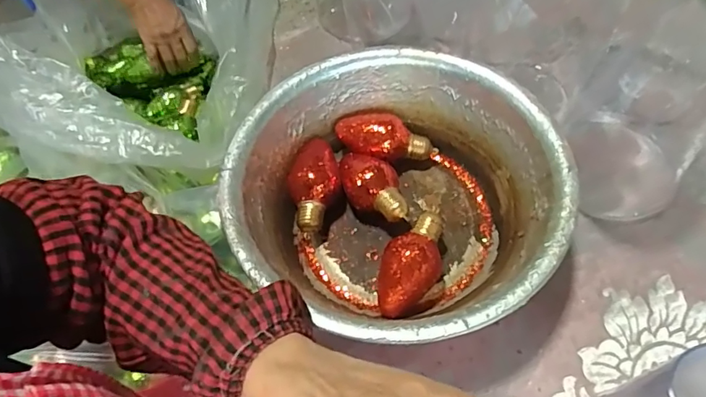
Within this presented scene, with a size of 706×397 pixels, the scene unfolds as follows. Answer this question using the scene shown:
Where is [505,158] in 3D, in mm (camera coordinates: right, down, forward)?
(146, -38, 467)

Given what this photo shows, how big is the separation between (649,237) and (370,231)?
26.6 centimetres

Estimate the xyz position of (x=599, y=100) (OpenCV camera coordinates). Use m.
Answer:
(0.280, -0.112, 0.555)

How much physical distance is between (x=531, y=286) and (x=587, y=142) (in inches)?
9.95

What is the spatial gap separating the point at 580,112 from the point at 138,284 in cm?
48.1

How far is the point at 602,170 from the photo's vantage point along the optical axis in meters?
0.51

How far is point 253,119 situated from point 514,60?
0.34 m

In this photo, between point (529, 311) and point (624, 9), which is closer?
point (529, 311)

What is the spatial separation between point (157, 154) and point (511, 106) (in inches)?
14.47

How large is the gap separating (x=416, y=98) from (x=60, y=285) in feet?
1.18

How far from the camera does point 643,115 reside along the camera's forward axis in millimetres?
540

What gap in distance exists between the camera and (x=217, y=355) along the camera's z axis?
0.26 m

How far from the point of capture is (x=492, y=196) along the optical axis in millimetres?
491

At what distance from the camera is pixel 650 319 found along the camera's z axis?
422mm

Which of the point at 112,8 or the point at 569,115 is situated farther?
the point at 112,8

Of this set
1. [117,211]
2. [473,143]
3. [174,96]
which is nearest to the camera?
[117,211]

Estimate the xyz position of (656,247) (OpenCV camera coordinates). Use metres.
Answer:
(0.285, 0.046, 0.458)

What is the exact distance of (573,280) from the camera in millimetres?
444

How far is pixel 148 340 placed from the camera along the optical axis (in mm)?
293

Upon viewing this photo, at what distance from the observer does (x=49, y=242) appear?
0.917 feet

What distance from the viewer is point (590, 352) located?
412 millimetres

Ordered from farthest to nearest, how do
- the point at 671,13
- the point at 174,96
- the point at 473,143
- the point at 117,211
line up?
the point at 174,96, the point at 671,13, the point at 473,143, the point at 117,211

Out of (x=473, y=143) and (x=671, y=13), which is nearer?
(x=473, y=143)
